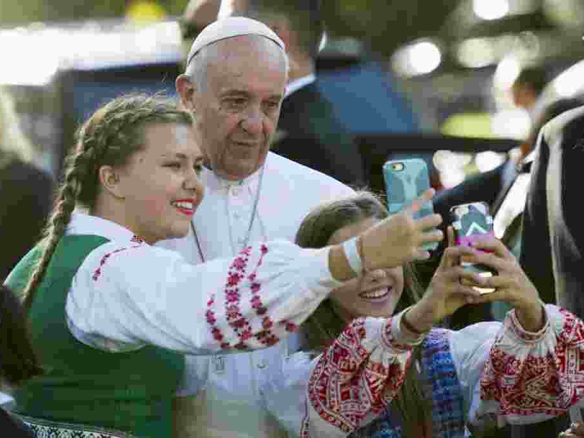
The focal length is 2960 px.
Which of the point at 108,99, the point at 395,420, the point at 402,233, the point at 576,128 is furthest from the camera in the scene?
the point at 108,99

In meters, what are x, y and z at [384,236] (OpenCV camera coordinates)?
(0.21, 0.04, 6.73)

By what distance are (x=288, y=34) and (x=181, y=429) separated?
10.1 ft

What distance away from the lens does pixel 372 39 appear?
3891 centimetres

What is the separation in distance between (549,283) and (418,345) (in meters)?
2.23

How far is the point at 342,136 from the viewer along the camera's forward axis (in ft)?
39.0

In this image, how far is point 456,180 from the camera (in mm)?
14485

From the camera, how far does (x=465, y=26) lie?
3975 cm

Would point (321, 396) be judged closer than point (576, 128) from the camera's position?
Yes

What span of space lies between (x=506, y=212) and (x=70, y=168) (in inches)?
117

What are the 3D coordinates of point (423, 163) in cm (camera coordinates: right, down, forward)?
(33, -14, 744)

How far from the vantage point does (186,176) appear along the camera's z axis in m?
7.70

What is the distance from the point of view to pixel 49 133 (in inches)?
751

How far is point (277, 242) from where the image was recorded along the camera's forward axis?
6.98 metres

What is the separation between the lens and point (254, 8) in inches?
422

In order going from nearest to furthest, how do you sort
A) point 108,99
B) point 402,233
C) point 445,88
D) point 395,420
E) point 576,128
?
1. point 402,233
2. point 395,420
3. point 576,128
4. point 108,99
5. point 445,88

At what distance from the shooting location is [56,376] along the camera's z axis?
7523 millimetres

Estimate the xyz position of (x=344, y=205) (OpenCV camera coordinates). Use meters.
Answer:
(0.15, -0.04, 8.21)

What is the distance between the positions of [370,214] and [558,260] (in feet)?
4.86

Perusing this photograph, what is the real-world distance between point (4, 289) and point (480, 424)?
1.46 m

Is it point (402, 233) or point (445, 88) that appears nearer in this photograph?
point (402, 233)

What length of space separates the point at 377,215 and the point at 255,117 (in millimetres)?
548

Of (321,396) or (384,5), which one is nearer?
(321,396)
